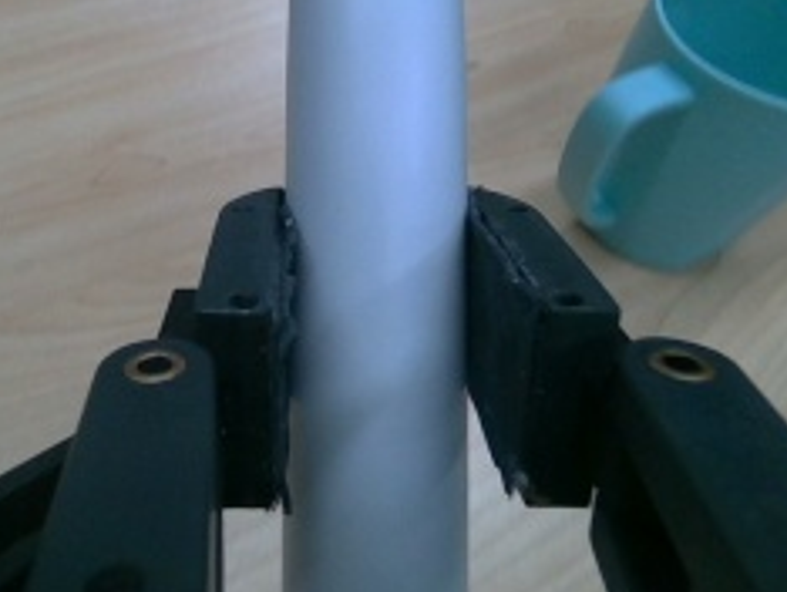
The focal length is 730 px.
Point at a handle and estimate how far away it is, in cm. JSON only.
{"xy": [644, 99], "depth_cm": 23.4}
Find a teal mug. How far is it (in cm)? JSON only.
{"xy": [707, 132], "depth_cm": 23.8}
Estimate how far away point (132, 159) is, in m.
0.32
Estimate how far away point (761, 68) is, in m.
0.29
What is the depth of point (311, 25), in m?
0.09
